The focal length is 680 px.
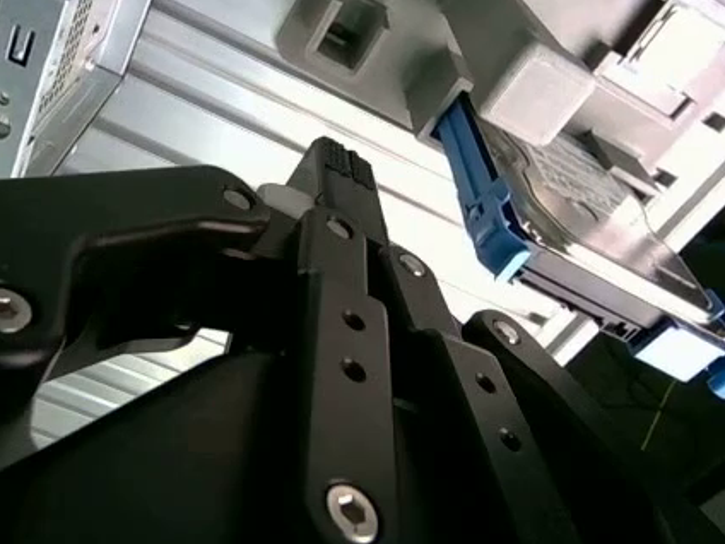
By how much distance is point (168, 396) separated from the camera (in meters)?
0.077

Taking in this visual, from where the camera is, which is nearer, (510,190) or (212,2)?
(510,190)

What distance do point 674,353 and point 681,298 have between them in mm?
21

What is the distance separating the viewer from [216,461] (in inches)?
2.86

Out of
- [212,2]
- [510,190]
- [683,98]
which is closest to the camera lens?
[510,190]

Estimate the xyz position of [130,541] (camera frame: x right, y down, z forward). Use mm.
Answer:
(-21, 24, 60)

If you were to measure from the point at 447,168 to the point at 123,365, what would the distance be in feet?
0.879

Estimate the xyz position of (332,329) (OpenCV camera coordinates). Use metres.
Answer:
(-0.004, 0.008, 0.091)

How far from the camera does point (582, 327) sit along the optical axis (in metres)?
0.471

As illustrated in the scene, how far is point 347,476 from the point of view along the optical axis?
0.229 ft

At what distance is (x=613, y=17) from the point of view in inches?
13.38

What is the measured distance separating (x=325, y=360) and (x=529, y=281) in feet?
0.579

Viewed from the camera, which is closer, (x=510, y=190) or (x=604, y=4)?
(x=510, y=190)

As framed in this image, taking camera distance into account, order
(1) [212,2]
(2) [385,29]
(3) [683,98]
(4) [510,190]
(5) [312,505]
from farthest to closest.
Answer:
(3) [683,98], (1) [212,2], (2) [385,29], (4) [510,190], (5) [312,505]

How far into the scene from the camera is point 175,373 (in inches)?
19.06

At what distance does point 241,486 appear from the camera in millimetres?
72

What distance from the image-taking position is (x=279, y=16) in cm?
33.8

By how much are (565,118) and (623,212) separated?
0.100 metres

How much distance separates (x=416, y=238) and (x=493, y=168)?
0.150m

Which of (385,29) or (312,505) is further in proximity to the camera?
(385,29)

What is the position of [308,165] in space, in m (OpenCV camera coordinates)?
(-0.013, -0.025, 0.157)

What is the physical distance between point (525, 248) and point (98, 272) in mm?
166

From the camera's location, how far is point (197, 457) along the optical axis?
72 millimetres
